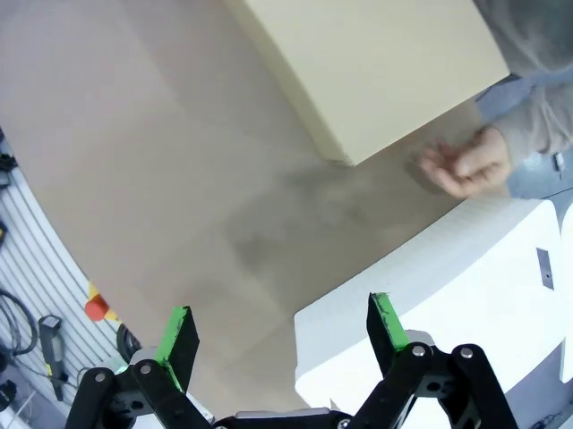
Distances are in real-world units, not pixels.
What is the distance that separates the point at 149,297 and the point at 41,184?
0.222 m

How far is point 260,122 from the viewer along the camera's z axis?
1.197ft

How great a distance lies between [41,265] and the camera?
0.517 m

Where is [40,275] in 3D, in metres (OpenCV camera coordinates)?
(-0.505, 0.111, 0.522)

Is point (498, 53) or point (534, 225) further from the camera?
point (534, 225)

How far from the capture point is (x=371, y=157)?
38.4 centimetres

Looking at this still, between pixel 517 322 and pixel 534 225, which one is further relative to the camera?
pixel 517 322

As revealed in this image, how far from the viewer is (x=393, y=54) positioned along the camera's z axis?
0.794ft

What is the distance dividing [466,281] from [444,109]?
0.164 metres

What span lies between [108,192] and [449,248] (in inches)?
16.29

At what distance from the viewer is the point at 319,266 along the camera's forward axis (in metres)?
0.412

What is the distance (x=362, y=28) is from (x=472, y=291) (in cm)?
30.1

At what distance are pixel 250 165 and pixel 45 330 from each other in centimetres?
55.8

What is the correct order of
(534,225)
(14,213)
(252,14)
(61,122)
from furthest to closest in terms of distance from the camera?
(14,213) → (61,122) → (534,225) → (252,14)

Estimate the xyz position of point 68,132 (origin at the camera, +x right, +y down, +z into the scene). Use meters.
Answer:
(-0.286, -0.116, 0.345)

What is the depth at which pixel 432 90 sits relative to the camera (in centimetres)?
25.0

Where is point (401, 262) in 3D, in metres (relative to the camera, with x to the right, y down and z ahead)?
(0.138, 0.049, 0.372)

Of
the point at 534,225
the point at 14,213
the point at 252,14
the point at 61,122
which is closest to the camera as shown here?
the point at 252,14

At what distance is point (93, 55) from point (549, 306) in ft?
2.321

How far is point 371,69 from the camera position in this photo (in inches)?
9.65

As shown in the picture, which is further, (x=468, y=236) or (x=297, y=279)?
(x=297, y=279)

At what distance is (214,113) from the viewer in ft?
1.174

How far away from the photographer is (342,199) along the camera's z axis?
15.50 inches
